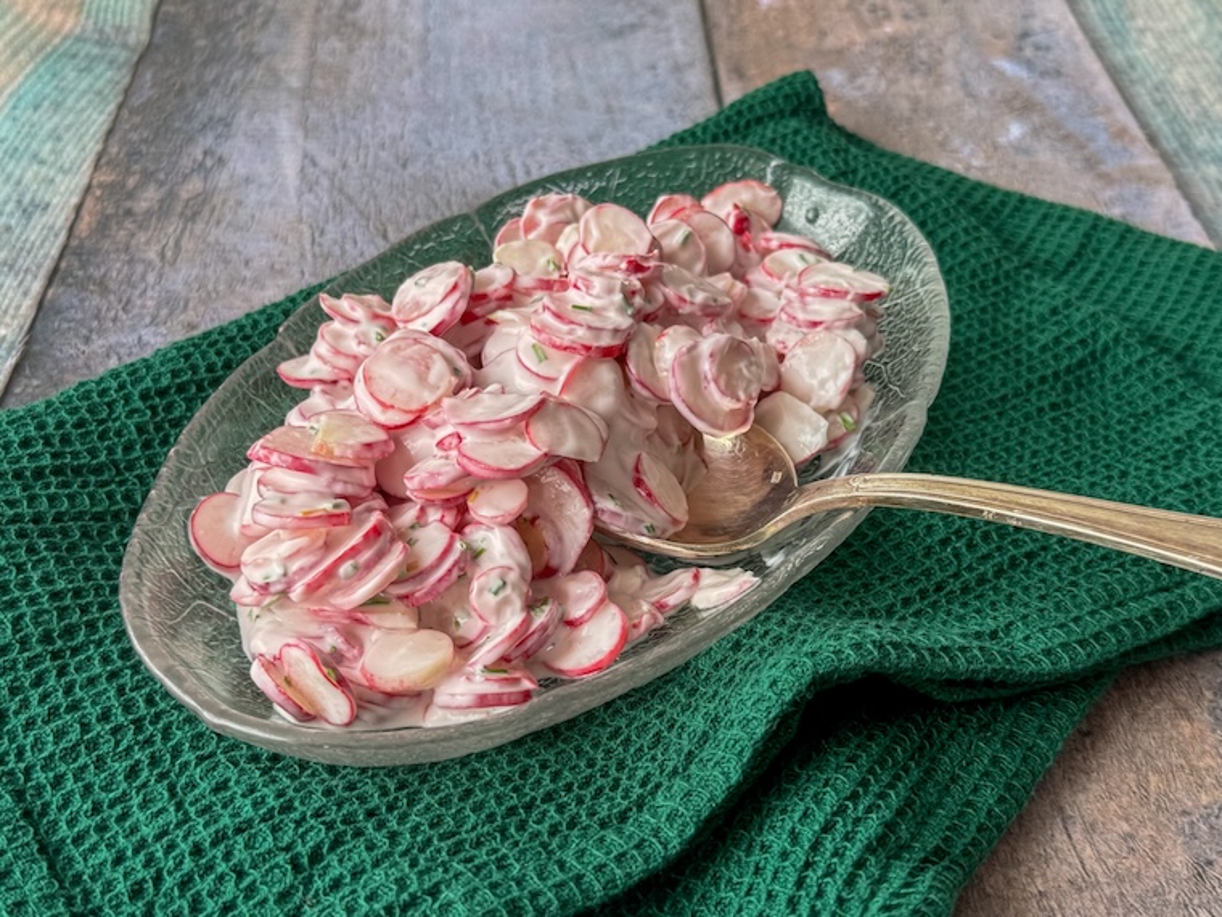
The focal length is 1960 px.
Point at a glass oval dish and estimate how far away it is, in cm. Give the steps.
Location: (256, 404)
Edge pixels: (140, 649), (931, 256)
Apparent size = √((931 - 140)² + (649 - 256)²) = 883 px
Physical size ≈ 22.7 cm
Distance = focal length × physical size / apparent size = 1960 × 22.7 / 883 = 50.4 cm
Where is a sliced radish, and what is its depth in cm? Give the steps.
Location: (299, 452)
Edge pixels: (251, 446), (370, 465)
Apparent size = √((370 - 251)² + (465 - 446)²) = 121 px
Physical size ≈ 2.8 cm
Distance = focal length × physical size / apparent size = 1960 × 2.8 / 121 = 45.4 cm
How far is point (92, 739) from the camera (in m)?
0.475
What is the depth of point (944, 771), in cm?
46.9
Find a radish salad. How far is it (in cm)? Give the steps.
Location: (526, 451)
Edge pixels: (246, 649), (820, 248)
Apparent size = √((820 - 246)² + (649 - 248)²) = 700 px
Physical size ≈ 17.0 cm
Distance = focal length × physical size / apparent size = 1960 × 17.0 / 700 = 47.6 cm
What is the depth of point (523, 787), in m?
0.466
